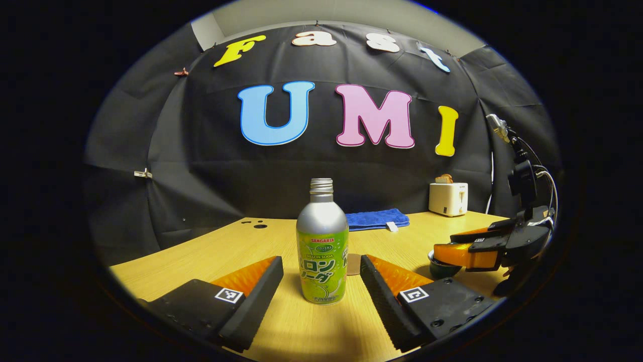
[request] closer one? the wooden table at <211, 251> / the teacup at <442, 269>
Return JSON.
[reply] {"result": "teacup"}
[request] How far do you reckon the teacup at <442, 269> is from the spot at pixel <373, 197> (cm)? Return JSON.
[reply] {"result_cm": 53.3}
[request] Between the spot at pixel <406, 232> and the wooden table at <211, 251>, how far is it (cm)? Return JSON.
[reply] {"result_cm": 63.7}
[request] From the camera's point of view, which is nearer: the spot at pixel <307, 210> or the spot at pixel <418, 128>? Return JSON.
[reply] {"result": "spot at pixel <307, 210>"}
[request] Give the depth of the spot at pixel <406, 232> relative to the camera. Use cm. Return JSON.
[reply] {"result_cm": 49.3}
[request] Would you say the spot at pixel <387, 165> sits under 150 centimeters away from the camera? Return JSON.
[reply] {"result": true}
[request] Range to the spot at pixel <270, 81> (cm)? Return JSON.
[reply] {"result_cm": 53.4}
